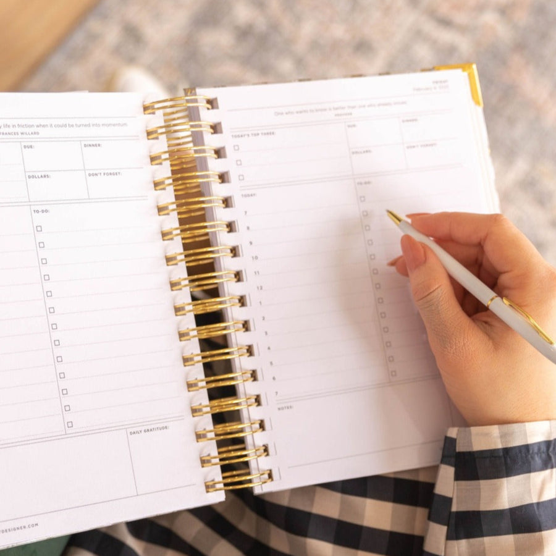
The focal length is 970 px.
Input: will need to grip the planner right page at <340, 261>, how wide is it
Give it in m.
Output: 0.142 m
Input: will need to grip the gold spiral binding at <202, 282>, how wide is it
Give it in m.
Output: 0.034 m
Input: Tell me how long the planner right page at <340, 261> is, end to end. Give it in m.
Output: 0.207 m
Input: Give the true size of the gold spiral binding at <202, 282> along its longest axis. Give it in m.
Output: 0.196 m
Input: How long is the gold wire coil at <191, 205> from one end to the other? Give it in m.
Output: 0.034 m
